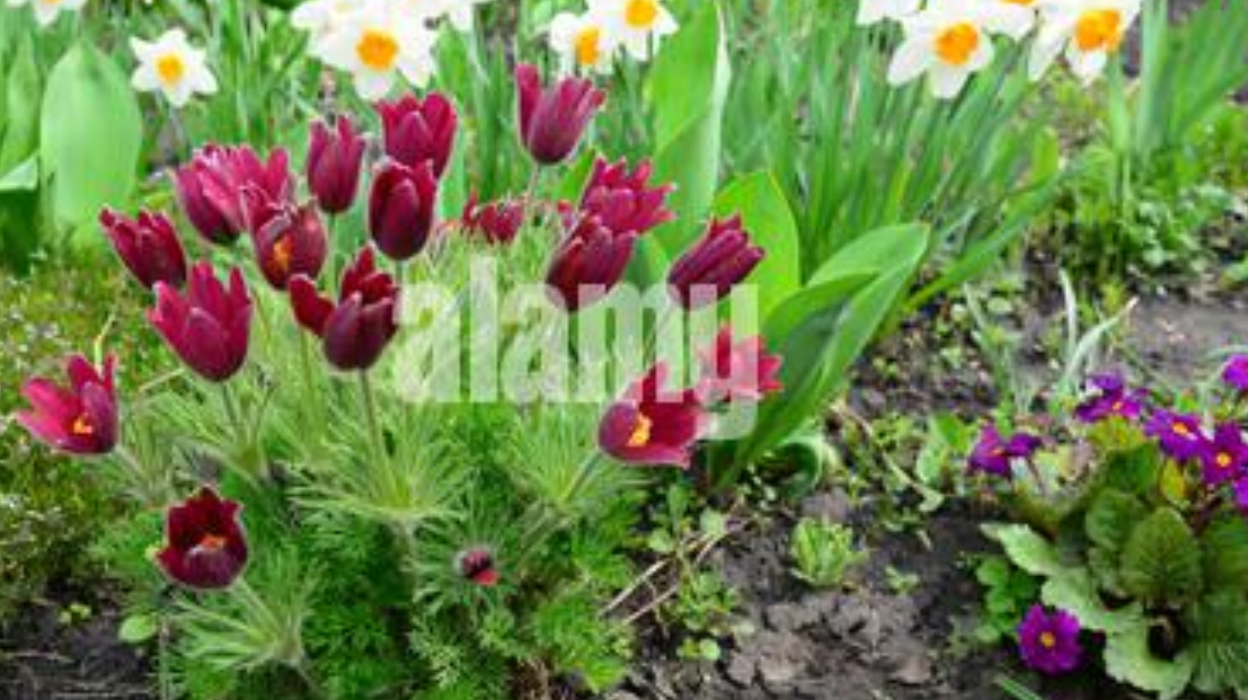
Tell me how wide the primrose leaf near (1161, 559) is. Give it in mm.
~40 millimeters
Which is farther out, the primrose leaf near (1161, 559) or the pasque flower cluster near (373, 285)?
the primrose leaf
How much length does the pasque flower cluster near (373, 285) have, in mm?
~302 millimeters
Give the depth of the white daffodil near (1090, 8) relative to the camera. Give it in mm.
~980 millimeters
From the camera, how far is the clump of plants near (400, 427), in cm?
~84.6 centimeters
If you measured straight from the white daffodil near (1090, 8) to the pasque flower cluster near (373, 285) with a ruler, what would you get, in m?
~0.424 meters
